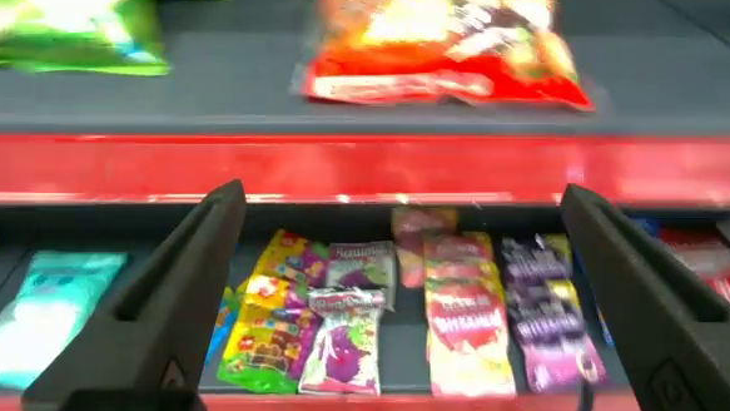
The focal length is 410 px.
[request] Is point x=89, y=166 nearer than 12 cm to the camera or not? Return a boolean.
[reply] false
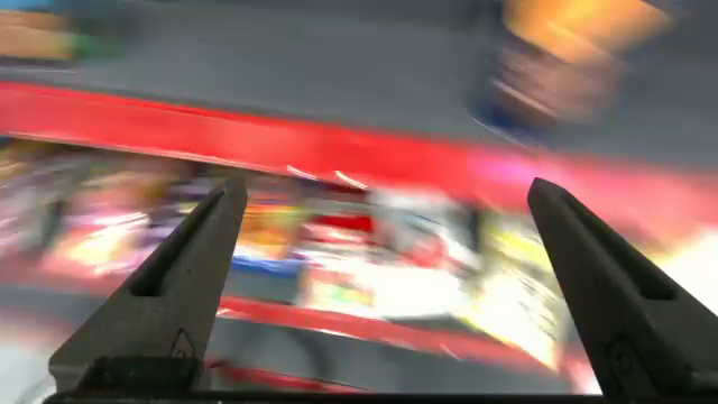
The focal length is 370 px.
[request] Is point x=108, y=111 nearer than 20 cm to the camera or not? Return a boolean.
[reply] false
